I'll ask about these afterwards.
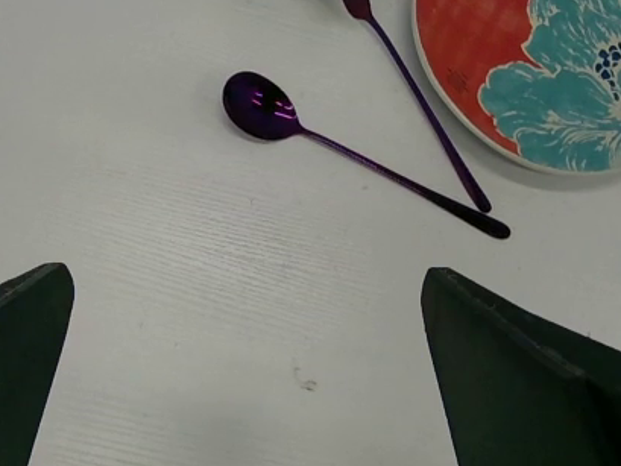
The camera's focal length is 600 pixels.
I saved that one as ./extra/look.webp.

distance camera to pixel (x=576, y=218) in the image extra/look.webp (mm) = 409
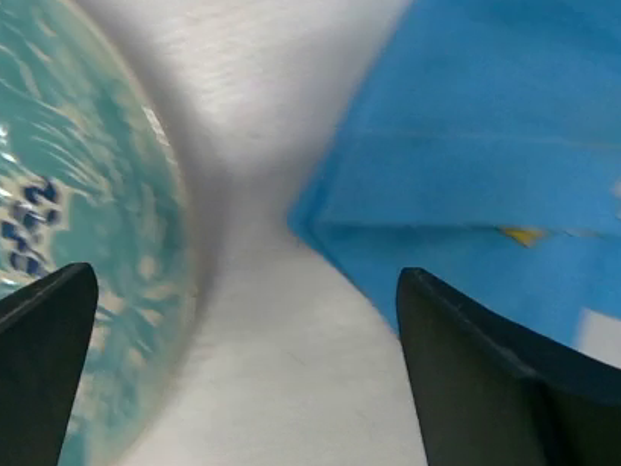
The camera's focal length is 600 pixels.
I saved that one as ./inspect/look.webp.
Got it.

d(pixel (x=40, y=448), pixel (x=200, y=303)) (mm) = 108
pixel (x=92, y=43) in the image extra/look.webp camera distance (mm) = 381
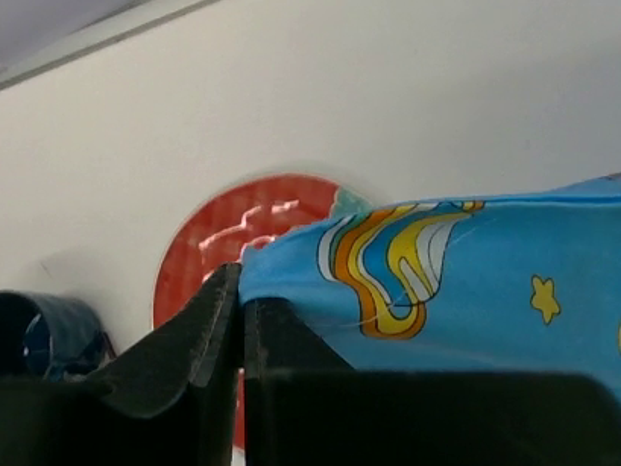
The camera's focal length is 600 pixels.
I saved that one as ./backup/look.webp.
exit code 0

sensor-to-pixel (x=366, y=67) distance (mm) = 496
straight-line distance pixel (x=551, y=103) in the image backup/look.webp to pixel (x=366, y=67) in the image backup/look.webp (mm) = 147
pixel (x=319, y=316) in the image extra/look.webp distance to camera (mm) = 374
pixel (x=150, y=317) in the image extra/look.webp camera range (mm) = 359
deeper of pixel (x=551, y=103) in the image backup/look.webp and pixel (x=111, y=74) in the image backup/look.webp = pixel (x=111, y=74) in the image backup/look.webp
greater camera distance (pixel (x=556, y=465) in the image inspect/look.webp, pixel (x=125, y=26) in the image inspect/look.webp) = pixel (x=125, y=26) in the image inspect/look.webp
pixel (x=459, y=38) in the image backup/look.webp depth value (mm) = 485
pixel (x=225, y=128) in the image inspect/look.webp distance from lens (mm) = 203
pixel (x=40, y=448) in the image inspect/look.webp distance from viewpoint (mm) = 113
